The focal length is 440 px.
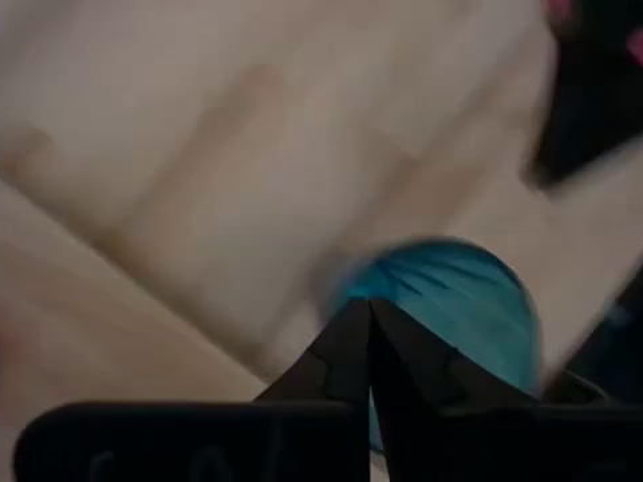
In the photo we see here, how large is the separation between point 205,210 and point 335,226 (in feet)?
0.31

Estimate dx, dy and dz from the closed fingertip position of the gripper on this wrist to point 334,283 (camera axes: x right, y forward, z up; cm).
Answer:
(-0.2, 21.6, -1.1)

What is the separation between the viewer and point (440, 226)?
0.34m

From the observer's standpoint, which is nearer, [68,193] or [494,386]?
[494,386]

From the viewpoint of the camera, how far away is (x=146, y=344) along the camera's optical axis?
266 millimetres

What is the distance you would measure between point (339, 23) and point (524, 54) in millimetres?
151

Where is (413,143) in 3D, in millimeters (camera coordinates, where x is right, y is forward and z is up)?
(70, 331, 74)

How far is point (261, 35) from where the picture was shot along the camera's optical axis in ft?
1.02

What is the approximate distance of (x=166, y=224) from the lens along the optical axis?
0.31m

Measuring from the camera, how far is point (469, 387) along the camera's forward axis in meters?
0.06

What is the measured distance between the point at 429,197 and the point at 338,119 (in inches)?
3.59

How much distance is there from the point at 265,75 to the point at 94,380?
0.23m

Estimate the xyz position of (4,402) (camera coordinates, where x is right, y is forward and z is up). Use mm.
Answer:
(-188, 256, -96)

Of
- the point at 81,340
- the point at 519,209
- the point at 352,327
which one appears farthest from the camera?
the point at 519,209

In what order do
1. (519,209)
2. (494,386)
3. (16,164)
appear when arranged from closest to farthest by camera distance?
(494,386) → (16,164) → (519,209)

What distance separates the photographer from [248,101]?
31.2cm

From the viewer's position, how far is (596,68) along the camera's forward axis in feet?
0.60

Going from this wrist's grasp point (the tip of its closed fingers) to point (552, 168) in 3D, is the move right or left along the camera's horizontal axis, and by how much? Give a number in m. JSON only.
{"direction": "right", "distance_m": 0.105}

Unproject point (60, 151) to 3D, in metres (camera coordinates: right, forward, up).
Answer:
(-0.176, 0.294, 0.060)

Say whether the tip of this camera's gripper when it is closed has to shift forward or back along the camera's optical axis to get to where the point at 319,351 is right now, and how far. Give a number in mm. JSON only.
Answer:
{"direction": "back", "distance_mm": 36}

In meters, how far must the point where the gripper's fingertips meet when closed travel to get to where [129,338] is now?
0.20

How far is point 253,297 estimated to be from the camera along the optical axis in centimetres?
31.6

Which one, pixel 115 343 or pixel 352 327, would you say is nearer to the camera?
pixel 352 327

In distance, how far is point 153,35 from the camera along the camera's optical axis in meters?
0.30

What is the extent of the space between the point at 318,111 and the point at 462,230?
0.474 feet

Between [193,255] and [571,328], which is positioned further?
[571,328]

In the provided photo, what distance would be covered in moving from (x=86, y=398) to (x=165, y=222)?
12.1 centimetres
